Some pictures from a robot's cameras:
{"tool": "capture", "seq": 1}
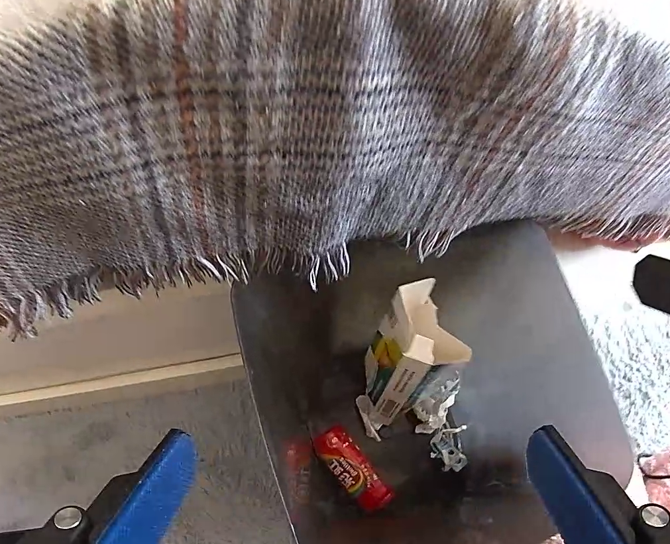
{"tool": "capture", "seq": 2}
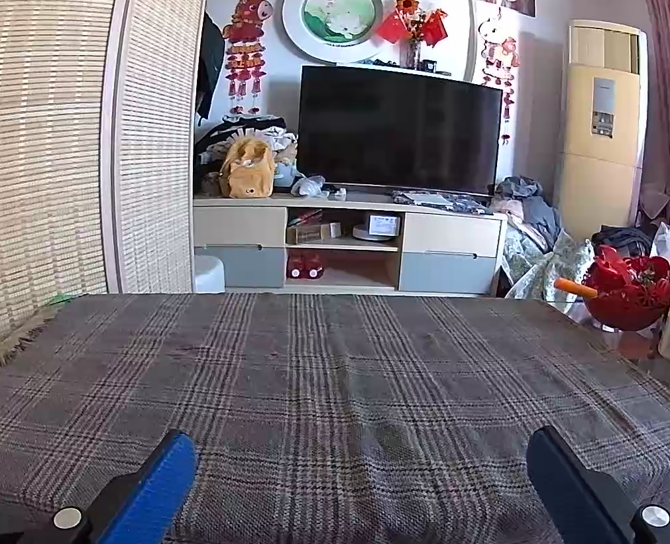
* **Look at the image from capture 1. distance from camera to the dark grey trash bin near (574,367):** 201 mm
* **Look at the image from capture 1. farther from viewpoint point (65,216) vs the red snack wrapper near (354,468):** the red snack wrapper near (354,468)
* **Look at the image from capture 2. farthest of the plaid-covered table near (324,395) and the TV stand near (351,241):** the TV stand
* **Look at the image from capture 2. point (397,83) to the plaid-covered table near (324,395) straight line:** 1923 mm
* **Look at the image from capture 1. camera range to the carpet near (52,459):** 344 mm
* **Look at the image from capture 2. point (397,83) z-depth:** 1966 mm
